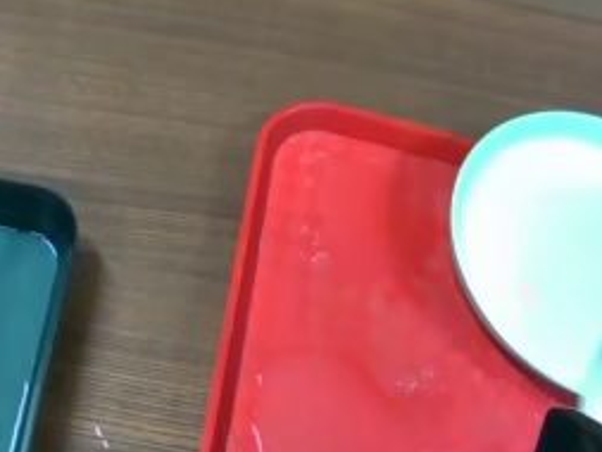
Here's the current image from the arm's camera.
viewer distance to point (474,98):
57 cm
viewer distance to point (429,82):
56 cm
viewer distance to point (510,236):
51 cm
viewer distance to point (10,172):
43 cm
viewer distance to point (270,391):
42 cm
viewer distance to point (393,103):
54 cm
